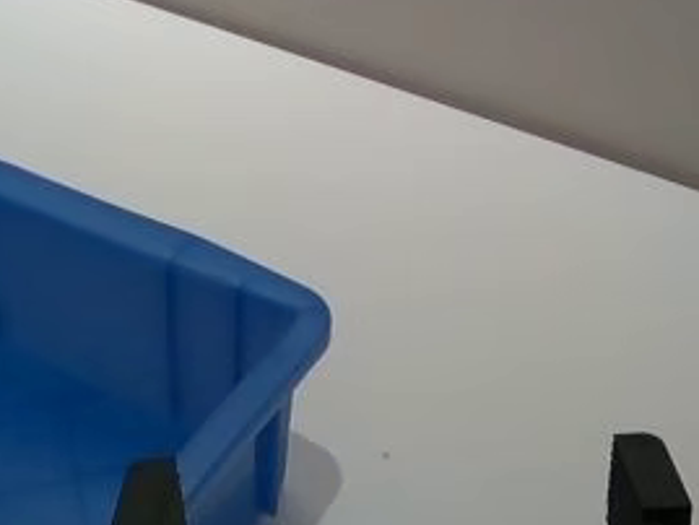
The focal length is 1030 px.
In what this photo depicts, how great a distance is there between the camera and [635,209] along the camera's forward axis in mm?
458

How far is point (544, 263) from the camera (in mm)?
422

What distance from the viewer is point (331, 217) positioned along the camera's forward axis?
0.433 m

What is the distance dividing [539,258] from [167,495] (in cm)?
28.8

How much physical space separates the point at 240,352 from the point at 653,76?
28.7 cm

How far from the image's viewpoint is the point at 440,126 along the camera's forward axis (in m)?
0.496

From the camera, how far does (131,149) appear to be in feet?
1.500

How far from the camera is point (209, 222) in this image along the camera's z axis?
423 millimetres

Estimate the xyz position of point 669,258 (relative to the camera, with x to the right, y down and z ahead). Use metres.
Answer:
(0.137, -0.002, 0.433)

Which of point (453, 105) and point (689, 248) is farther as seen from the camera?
point (453, 105)

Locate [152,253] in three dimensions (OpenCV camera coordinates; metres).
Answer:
(-0.056, -0.003, 0.294)

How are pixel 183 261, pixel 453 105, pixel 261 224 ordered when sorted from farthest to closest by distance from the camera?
1. pixel 453 105
2. pixel 261 224
3. pixel 183 261

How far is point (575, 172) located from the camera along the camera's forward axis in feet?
1.560

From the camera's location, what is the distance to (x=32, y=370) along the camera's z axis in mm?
342

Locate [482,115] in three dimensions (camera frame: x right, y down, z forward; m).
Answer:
(0.071, -0.078, 0.540)

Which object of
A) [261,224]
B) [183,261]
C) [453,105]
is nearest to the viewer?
[183,261]

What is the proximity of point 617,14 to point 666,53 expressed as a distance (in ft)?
0.099

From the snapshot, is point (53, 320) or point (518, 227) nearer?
point (53, 320)

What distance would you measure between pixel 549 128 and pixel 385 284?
173 millimetres

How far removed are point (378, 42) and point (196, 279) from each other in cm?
28.6

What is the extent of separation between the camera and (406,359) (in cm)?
37.1

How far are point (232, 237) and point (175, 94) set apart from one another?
0.369 ft
